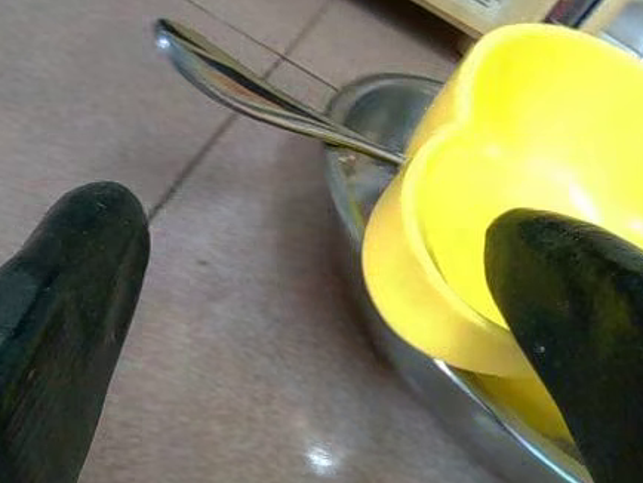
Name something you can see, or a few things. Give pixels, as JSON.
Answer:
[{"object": "metal spoon", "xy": [240, 88]}]

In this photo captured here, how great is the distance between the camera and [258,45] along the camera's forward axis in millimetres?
239

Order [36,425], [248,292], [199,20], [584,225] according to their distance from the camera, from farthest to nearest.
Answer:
1. [199,20]
2. [248,292]
3. [584,225]
4. [36,425]

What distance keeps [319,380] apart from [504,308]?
0.174ft

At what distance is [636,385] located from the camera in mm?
72

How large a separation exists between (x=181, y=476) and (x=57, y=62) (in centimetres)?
12.4

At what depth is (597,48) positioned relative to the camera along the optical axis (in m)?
0.16

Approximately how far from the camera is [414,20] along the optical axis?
0.35m

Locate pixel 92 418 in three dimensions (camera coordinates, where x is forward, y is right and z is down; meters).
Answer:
(0.081, -0.031, 0.024)

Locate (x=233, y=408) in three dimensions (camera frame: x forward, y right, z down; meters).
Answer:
(0.125, -0.018, 0.035)

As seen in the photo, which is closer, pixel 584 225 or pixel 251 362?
pixel 584 225

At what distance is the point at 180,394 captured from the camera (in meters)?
0.12

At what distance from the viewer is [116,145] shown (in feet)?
0.52

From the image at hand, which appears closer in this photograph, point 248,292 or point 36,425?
point 36,425

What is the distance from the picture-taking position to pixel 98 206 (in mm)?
89

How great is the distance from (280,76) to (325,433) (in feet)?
0.48

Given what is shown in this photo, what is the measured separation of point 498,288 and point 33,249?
0.247ft

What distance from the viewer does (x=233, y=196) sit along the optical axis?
0.17 meters
